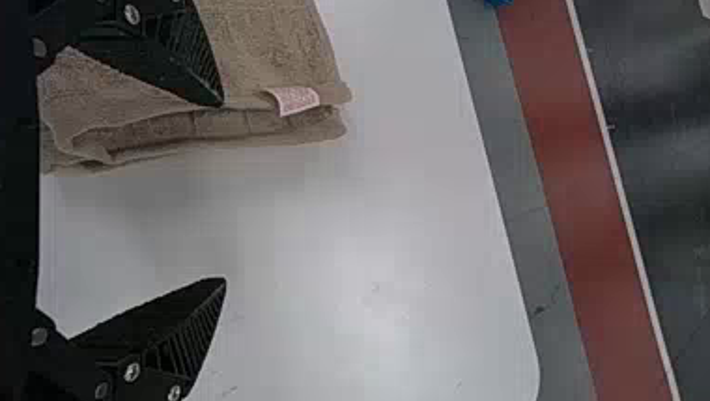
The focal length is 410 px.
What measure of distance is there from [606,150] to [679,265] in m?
1.157

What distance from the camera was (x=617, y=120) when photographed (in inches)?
100.71

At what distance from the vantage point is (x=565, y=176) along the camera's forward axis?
6.694 ft

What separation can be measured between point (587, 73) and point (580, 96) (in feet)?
0.783

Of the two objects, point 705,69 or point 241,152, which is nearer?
point 241,152

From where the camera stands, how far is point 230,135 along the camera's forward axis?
247 mm

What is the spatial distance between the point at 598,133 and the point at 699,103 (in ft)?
8.287

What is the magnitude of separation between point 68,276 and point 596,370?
2.301 m

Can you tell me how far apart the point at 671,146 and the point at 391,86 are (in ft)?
12.336

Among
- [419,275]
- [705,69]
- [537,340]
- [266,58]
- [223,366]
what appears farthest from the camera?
[705,69]

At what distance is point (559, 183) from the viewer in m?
1.996

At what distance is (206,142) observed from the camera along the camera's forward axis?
0.239m

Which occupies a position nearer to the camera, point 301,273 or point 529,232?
point 301,273

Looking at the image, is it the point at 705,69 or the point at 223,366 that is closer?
the point at 223,366

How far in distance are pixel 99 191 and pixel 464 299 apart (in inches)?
10.41

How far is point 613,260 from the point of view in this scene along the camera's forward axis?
2.192 m

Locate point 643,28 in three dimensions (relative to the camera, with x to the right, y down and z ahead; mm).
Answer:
(2424, -1444, 3209)

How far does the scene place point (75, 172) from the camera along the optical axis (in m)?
0.205

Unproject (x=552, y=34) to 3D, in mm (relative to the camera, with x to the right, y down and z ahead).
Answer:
(1128, -952, 2225)

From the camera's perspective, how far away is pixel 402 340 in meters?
0.292

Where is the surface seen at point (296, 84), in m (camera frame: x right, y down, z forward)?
(-0.038, -0.076, 0.268)

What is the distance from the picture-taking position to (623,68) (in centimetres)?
277.7

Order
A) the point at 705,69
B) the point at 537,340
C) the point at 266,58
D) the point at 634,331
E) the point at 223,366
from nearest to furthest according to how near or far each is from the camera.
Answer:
the point at 223,366 < the point at 266,58 < the point at 537,340 < the point at 634,331 < the point at 705,69
